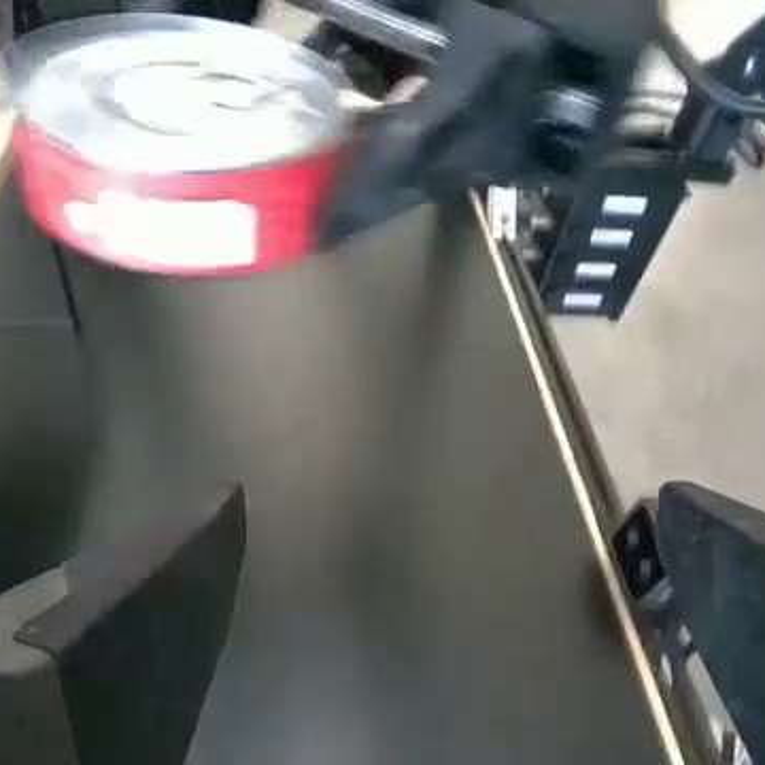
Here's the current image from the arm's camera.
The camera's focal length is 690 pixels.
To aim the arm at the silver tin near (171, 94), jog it 6.7 cm to the left and 6.6 cm up.
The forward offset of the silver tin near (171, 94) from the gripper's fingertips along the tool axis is 9.3 cm.
